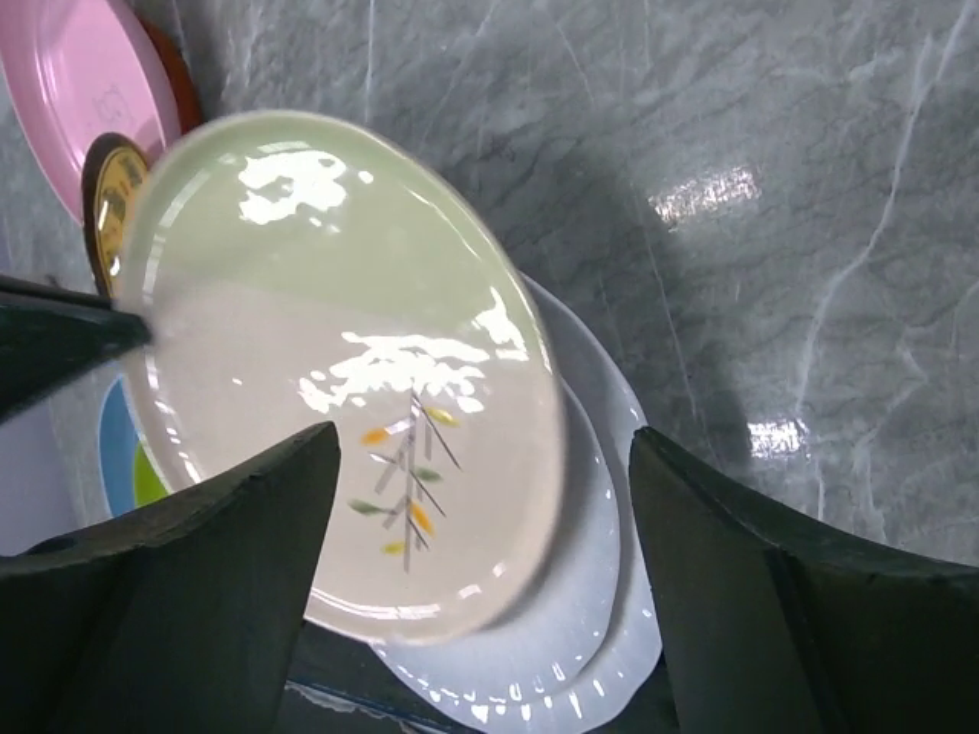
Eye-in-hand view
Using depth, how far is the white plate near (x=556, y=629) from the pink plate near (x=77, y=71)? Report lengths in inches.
19.6 in.
